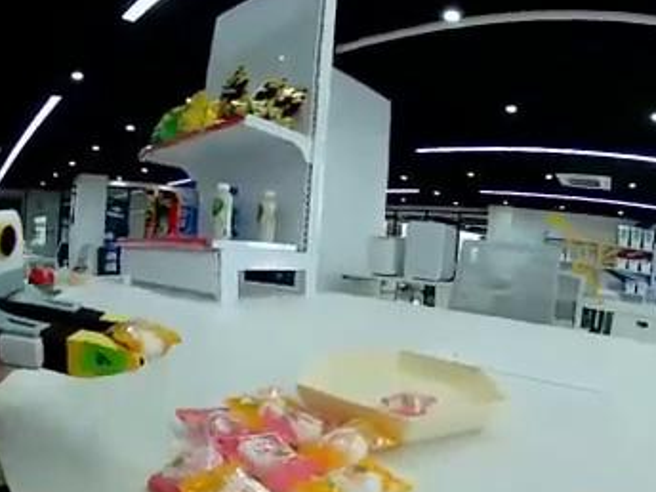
How far does point x=487, y=399 lie from the point of view of this shot in cm? Use a full sentence.
Answer: From the lens, point x=487, y=399 is about 35 centimeters away.
Point x=182, y=250 is how far from the camera in cm? Use a full sentence.
Answer: In this image, the depth of point x=182, y=250 is roughly 116 centimeters.
Depth of point x=88, y=458 from the viewer in cm? Use a full sentence.
Answer: The camera is separated from point x=88, y=458 by 22 centimeters.
Say whether point x=166, y=445 sits closer to the lens than point x=288, y=267 does.
Answer: yes
Please identify which of point x=599, y=363 and point x=39, y=193 is nearest the camera. Use a full sentence.
Answer: Of the two, point x=599, y=363 and point x=39, y=193, the one nearest the camera is point x=599, y=363.
